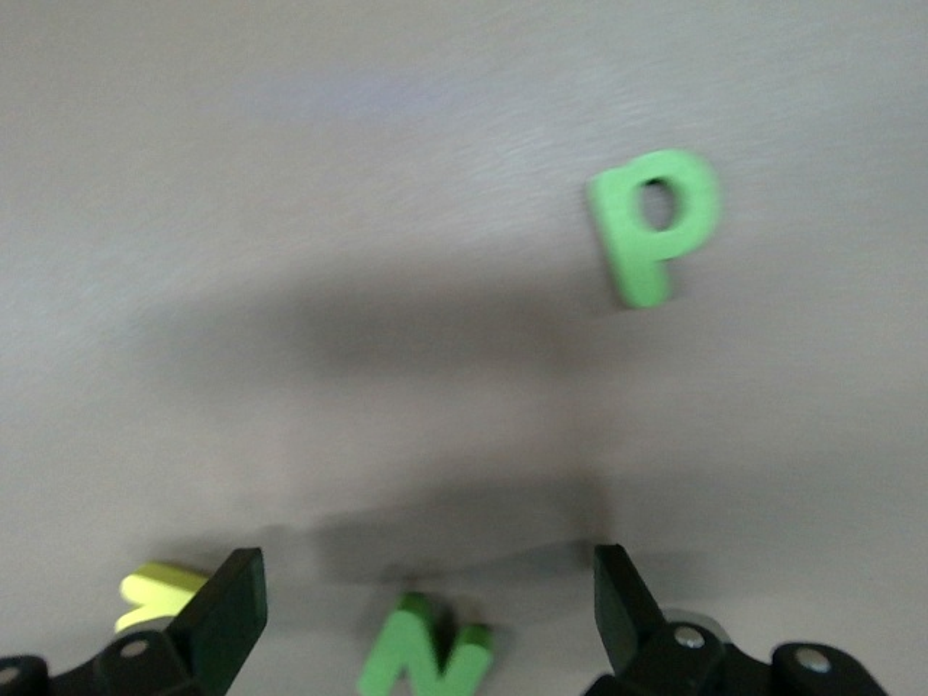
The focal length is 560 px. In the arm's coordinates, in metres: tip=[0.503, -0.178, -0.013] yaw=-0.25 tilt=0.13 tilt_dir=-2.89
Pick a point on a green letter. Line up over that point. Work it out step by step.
Green letter: at (635, 247)
Going straight down, the gripper lands at: (430, 554)
Offset right in the image ≈ 0.054 m
Offset up in the image ≈ 0.088 m
Image right, in the arm's axes = (cos(yaw), sin(yaw)) = (cos(-0.25), sin(-0.25)) = (0.969, -0.247)
Image up, in the arm's axes = (-sin(yaw), cos(yaw)) = (0.247, 0.969)
Move = offset right * image right + offset up * image up = 0.054 * (0.969, -0.247) + 0.088 * (0.247, 0.969) = (0.074, 0.072) m
New position = tip + move = (0.503, -0.178) + (0.074, 0.072) = (0.577, -0.106) m
Distance to move = sqrt(0.074^2 + 0.072^2) = 0.103 m
Lined up already (within 0.02 m)? 0.103 >= 0.02, so no
